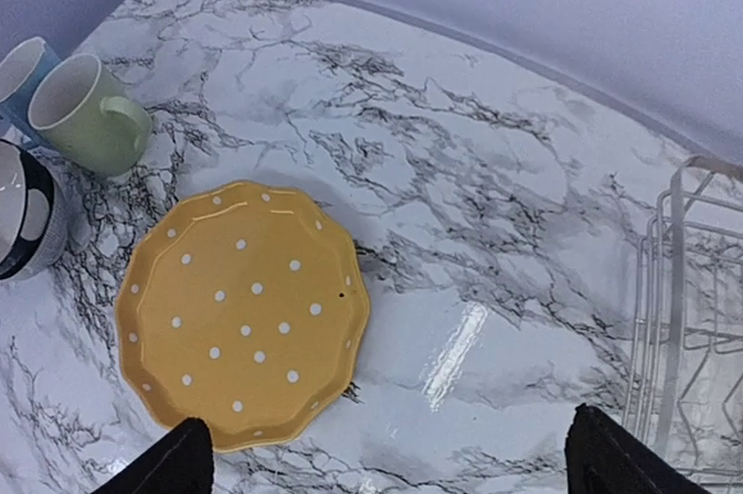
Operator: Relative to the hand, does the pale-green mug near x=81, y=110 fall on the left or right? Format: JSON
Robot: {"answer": "left"}
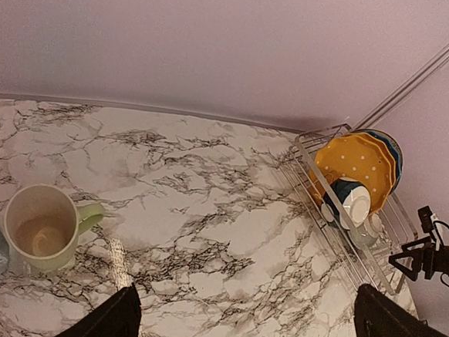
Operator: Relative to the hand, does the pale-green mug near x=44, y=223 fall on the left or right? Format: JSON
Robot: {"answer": "left"}
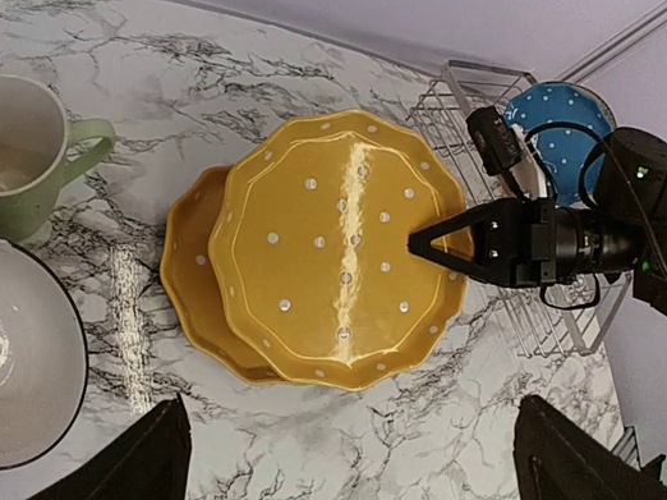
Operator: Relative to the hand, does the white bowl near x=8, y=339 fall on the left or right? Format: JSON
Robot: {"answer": "left"}
